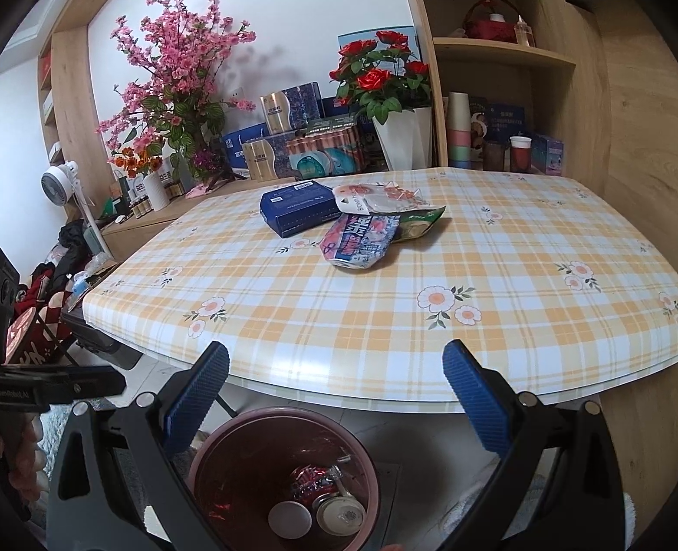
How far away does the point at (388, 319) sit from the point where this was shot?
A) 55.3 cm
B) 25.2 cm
B

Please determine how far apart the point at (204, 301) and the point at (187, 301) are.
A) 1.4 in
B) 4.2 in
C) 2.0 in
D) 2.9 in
A

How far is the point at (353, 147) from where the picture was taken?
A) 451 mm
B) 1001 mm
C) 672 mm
C

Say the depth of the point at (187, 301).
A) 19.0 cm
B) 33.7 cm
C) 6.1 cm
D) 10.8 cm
B

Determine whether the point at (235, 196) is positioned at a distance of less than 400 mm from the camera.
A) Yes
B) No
B

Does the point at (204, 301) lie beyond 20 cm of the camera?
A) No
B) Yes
B

